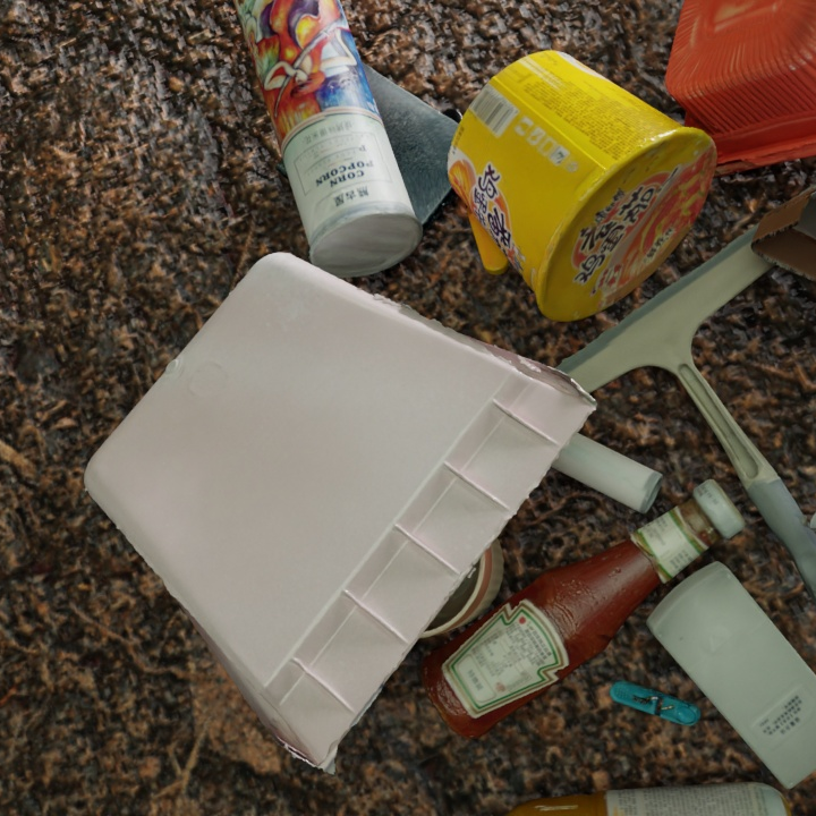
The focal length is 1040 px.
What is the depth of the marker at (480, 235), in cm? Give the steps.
Edges: (444, 109), (497, 275)
True size parallel to the image plane: about 11.6 cm
Size in the image = sqrt((497 - 444)^2 + (275 - 109)^2) = 174 px
Distance = focal length * true size / size in the image = 1040 * 11.6 / 174 = 69.3 cm
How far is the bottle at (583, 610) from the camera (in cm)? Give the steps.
Edges: (436, 708), (729, 502)
True size parallel to the image plane: about 20.8 cm
Size in the image = sqrt((729 - 436)^2 + (708 - 502)^2) = 358 px
Distance = focal length * true size / size in the image = 1040 * 20.8 / 358 = 60.4 cm
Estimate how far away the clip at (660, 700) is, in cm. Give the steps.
Edges: (610, 688), (700, 718)
True size parallel to the image plane: about 5.6 cm
Size in the image = sqrt((700 - 610)^2 + (718 - 688)^2) = 95 px
Distance = focal length * true size / size in the image = 1040 * 5.6 / 95 = 61.3 cm
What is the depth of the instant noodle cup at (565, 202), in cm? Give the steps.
Edges: (459, 122), (677, 245)
True size parallel to the image plane: about 15.1 cm
Size in the image = sqrt((677 - 459)^2 + (245 - 122)^2) = 250 px
Distance = focal length * true size / size in the image = 1040 * 15.1 / 250 = 62.8 cm
